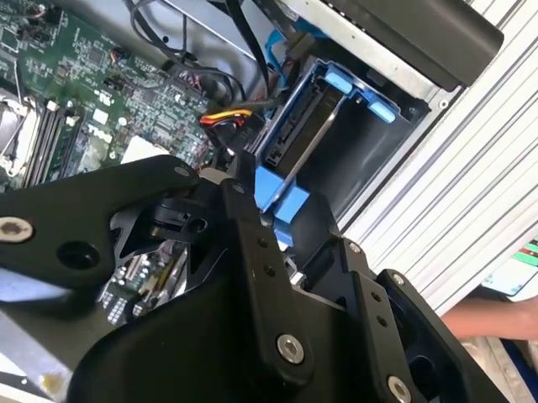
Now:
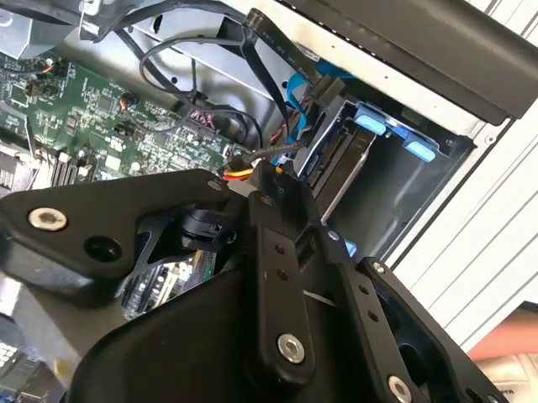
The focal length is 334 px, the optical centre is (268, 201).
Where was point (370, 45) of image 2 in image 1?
[339, 5]
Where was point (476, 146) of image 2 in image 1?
[430, 110]
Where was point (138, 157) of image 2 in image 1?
[125, 113]
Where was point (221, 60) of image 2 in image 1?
[209, 16]
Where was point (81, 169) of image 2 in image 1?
[68, 118]
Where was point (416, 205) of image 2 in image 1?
[377, 165]
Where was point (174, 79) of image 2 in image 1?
[165, 38]
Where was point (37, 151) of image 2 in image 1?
[25, 98]
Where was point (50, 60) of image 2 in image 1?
[42, 6]
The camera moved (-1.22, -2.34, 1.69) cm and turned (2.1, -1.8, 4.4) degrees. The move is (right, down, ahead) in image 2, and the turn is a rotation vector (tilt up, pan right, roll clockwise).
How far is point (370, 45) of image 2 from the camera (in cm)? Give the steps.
In image 1: (339, 5)
Lens distortion: small
Without the rotation = (339, 5) rotated by (-2.1, 1.8, -4.4) degrees = (334, 15)
Shift in x = 334 - 370 = -36 px
Pixels from centre = 334 - 268 = 66 px
Depth = (focal length * move right - pixels from centre * move ahead) / shift = (334 * (-1.22) - 66 * 1.69) / (-36) = (-407.48 - 111.54) / (-36) = -519.02 / (-36) = 14.4 cm
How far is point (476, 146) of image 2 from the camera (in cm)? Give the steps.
In image 1: (430, 110)
Lens distortion: small
Without the rotation = (430, 110) rotated by (-2.1, 1.8, -4.4) degrees = (434, 109)
Shift in x = 434 - 476 = -42 px
Pixels from centre = 434 - 268 = 166 px
Depth = (focal length * move right - pixels from centre * move ahead) / shift = (334 * (-1.22) - 166 * 1.69) / (-42) = (-407.48 - 280.54) / (-42) = -688.02 / (-42) = 16.4 cm
